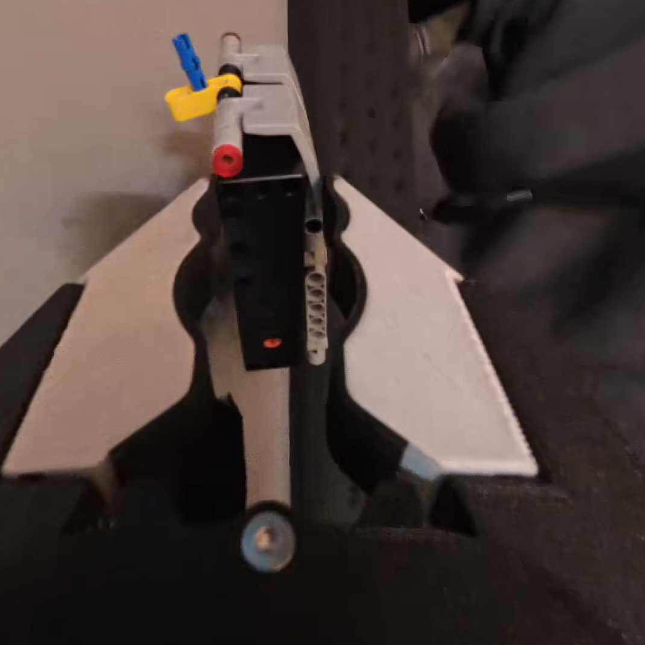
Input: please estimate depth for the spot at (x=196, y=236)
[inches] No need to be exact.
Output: 4 inches
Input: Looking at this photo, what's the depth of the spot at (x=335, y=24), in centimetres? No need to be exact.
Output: 26 centimetres
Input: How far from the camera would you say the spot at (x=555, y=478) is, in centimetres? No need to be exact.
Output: 7 centimetres
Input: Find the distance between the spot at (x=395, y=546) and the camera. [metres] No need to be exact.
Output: 0.06 metres
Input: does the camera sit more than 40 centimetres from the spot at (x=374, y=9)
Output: no
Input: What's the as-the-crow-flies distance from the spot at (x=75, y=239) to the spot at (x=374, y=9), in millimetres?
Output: 240 millimetres
